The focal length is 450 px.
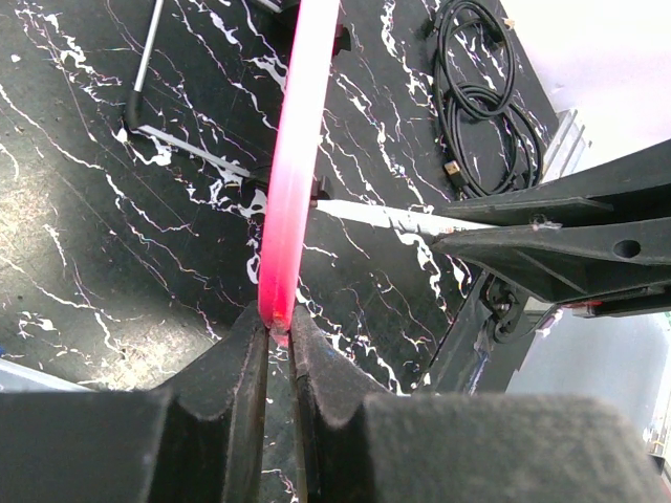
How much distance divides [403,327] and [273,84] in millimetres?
252

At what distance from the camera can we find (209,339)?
1.032ft

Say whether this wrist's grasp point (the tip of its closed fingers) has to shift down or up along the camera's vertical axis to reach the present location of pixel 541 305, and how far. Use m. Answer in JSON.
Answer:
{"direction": "down", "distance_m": 0.050}

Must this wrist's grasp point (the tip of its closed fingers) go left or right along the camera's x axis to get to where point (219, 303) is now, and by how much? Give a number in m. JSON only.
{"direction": "left", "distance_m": 0.065}

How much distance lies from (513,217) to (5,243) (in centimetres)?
27.6

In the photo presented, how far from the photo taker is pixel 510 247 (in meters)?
0.227

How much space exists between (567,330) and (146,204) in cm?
59.4

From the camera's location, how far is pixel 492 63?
1.972 ft

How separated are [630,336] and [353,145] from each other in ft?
2.120

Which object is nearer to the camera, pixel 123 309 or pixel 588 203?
pixel 588 203

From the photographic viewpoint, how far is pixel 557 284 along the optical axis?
250 mm

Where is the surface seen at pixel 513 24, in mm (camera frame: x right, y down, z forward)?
(239, -308, 644)

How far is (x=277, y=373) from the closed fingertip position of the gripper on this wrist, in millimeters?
216

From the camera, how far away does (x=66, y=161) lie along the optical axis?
264 mm

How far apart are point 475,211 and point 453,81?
0.355m

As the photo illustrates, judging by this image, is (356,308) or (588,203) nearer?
(588,203)

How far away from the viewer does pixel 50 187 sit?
256 mm

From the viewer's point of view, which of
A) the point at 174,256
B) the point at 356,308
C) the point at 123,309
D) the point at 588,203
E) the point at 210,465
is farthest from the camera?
the point at 356,308

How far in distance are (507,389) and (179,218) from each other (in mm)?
434

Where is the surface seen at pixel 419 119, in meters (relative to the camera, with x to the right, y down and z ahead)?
(0.088, -0.140, 0.495)

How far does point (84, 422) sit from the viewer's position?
0.099 feet

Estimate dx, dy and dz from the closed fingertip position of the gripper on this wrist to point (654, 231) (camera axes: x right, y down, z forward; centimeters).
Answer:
(14.9, -2.7, 5.1)

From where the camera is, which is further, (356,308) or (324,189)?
(356,308)

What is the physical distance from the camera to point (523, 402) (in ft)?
0.114

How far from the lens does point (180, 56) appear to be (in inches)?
12.63

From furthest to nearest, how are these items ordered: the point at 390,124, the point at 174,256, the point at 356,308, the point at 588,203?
the point at 390,124, the point at 356,308, the point at 174,256, the point at 588,203

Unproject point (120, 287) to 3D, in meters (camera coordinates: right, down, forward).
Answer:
(-0.139, 0.023, 0.278)
